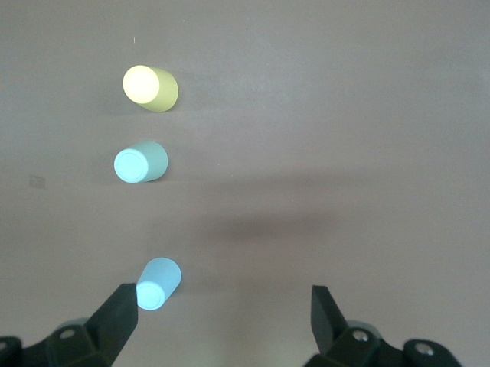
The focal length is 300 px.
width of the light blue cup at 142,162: 0.064 m.
